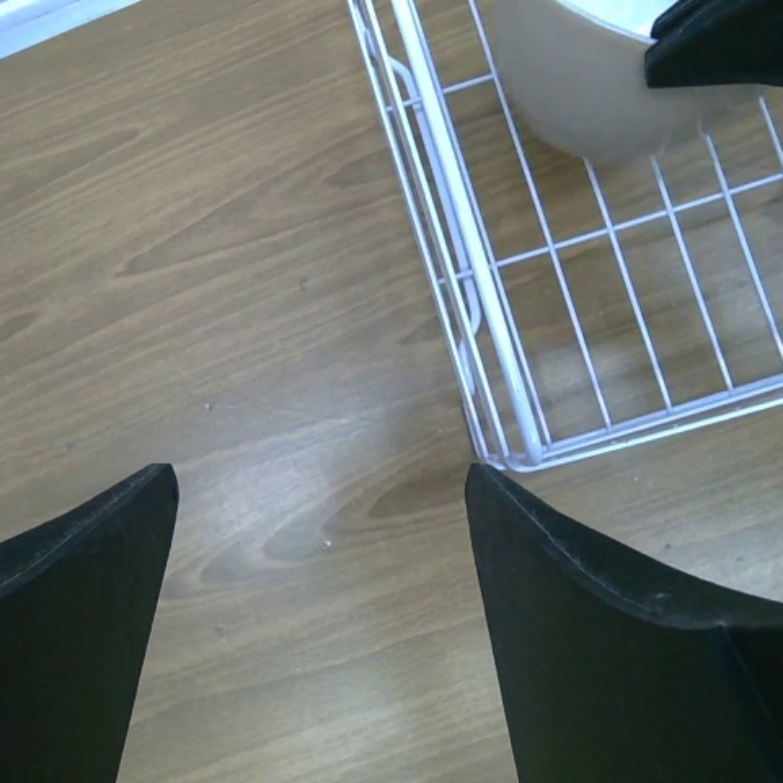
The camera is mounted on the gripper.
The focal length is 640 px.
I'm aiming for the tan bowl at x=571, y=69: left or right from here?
Right.

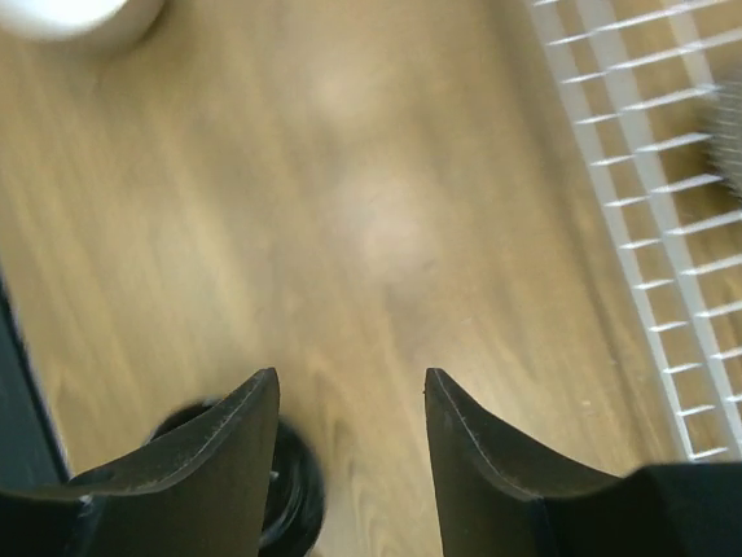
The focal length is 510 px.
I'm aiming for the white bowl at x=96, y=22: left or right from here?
Left.

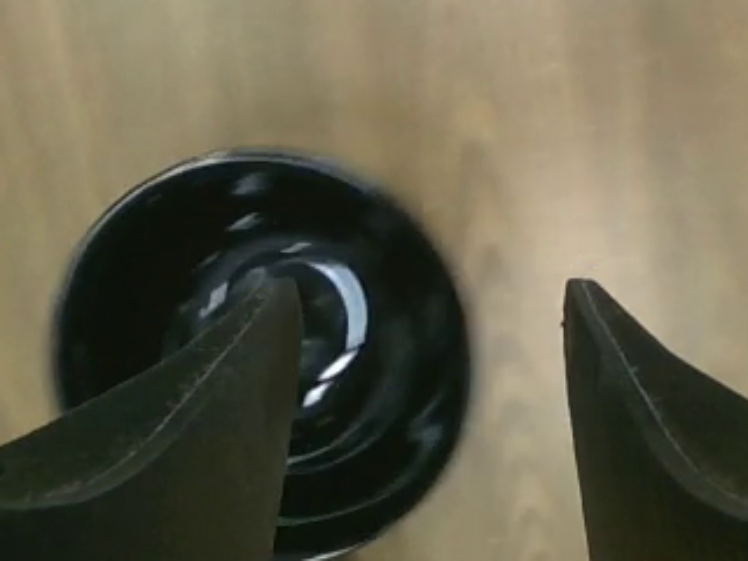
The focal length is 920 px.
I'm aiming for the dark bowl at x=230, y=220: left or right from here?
Left.

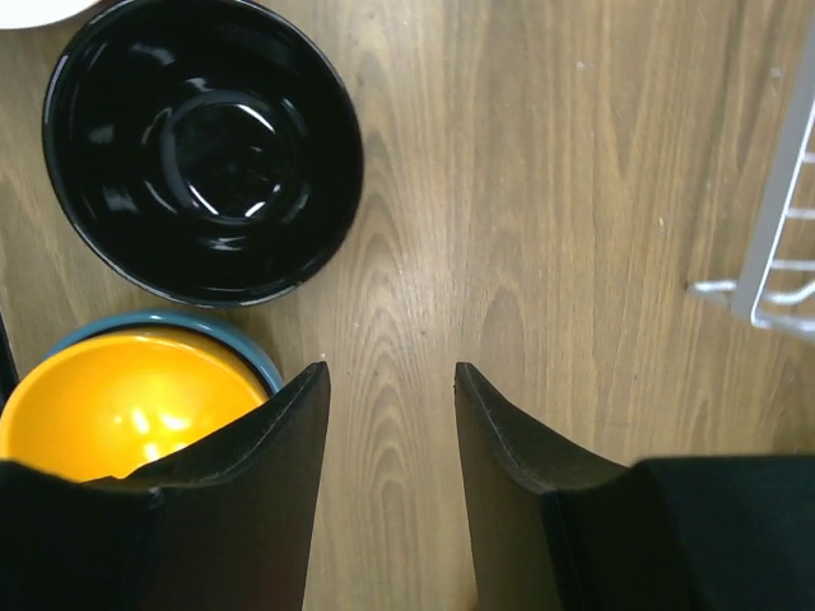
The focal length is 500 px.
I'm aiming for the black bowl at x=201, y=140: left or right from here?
Left.

